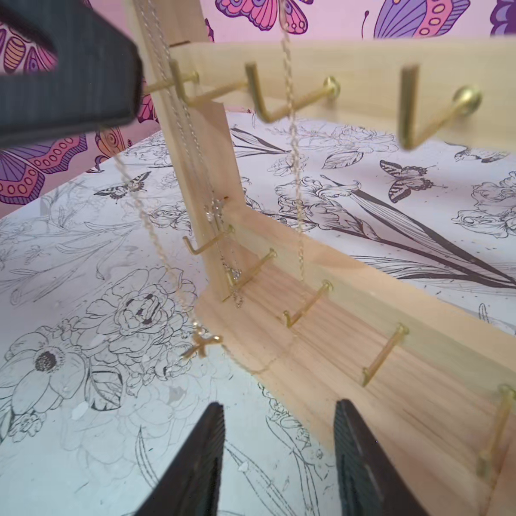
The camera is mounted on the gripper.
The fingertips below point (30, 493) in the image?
No.
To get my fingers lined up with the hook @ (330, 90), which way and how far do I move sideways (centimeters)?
From here, 1.5 cm right.
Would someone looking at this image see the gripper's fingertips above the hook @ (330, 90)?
No.
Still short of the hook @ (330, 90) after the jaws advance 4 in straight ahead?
no
